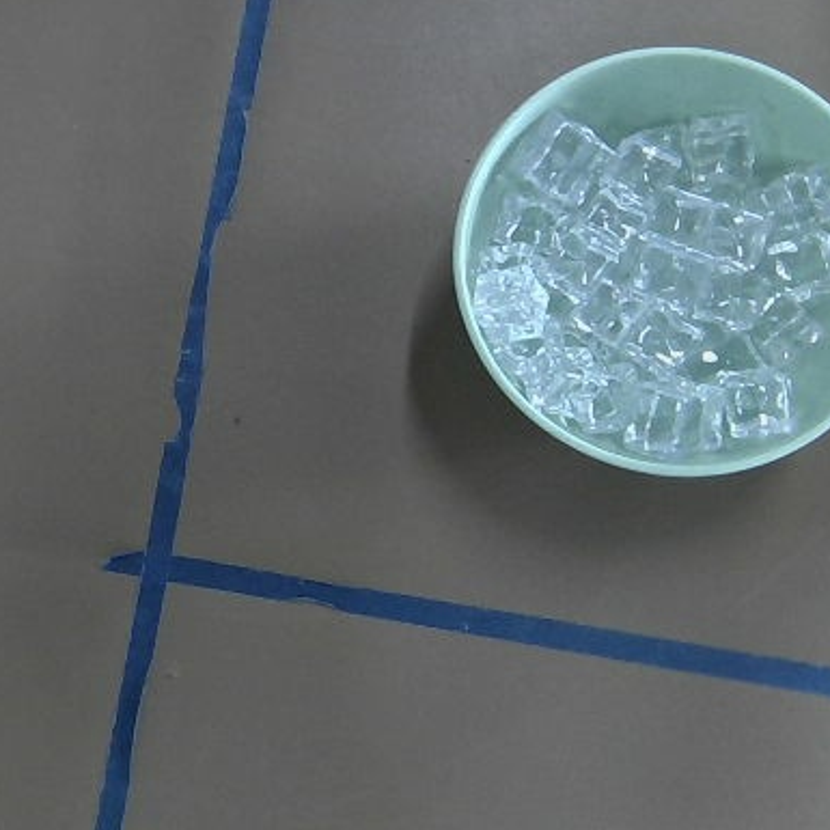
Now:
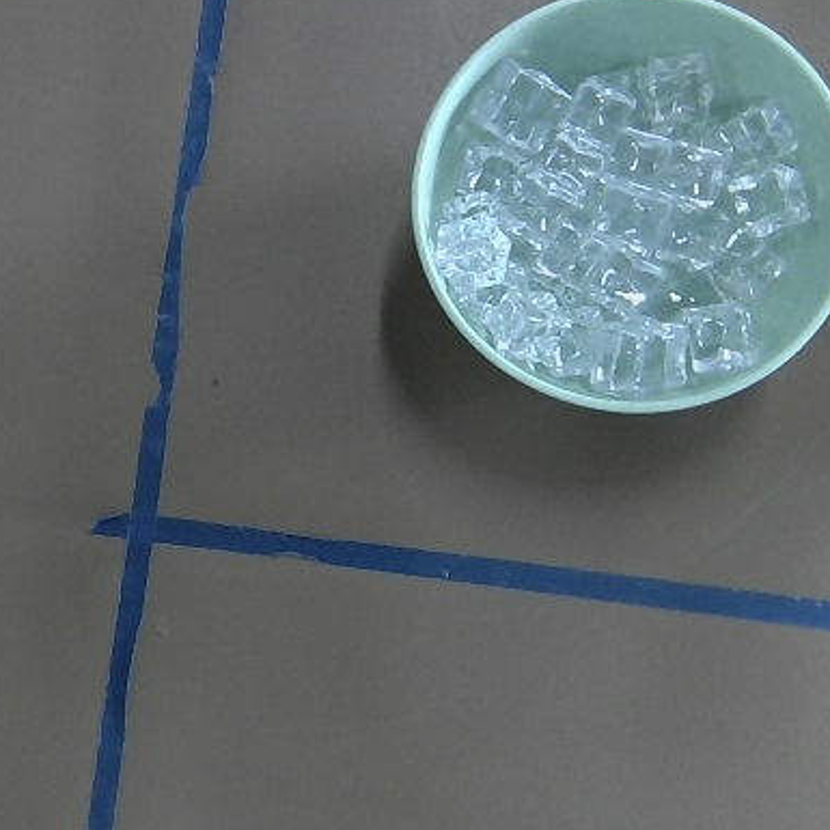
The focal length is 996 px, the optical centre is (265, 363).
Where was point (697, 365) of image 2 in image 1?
[734, 430]
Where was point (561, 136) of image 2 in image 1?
[604, 192]
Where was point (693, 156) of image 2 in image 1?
[736, 218]
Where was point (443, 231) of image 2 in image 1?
[480, 281]
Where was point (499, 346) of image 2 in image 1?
[534, 400]
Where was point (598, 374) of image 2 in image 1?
[631, 432]
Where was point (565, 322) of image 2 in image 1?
[602, 379]
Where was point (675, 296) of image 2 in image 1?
[711, 357]
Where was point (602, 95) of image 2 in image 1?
[647, 153]
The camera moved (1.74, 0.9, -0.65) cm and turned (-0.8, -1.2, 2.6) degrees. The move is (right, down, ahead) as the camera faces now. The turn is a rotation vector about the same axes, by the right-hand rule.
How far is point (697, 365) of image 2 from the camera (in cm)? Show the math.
Match in image 1: (734, 430)
Lens distortion: small
With the camera's turn undone = (734, 430) rotated by (0.8, 1.2, -2.6) degrees = (762, 395)
Shift in x = 762 - 697 = 65 px
Pixels from centre = 762 - 265 = 497 px
Depth = (focal length * move right - pixels from centre * move ahead) / shift = (996 * 1.74 - 497 * (-0.65)) / 65 = (1733.04 - (-323.05)) / 65 = 2056.09 / 65 = 31.6 cm
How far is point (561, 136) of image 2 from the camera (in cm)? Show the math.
Match in image 1: (604, 192)
Lens distortion: small
With the camera's turn undone = (604, 192) rotated by (0.8, 1.2, -2.6) degrees = (620, 160)
Shift in x = 620 - 561 = 59 px
Pixels from centre = 620 - 265 = 355 px
Depth = (focal length * move right - pixels from centre * move ahead) / shift = (996 * 1.74 - 355 * (-0.65)) / 59 = (1733.04 - (-230.75)) / 59 = 1963.79 / 59 = 33.3 cm
